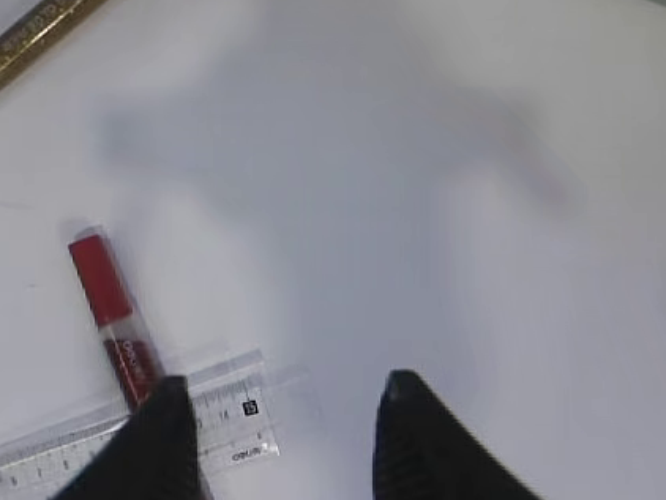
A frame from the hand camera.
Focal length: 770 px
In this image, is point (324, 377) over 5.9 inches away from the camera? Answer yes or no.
yes

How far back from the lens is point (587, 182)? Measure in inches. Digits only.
12.3

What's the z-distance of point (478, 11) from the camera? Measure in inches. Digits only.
12.2

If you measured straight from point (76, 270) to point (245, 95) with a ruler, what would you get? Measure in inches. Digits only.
3.7

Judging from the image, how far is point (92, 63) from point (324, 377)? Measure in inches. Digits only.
5.9

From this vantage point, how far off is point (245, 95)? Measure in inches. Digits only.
11.8

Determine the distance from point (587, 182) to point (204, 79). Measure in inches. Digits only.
6.2

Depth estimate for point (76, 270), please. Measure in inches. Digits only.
11.5

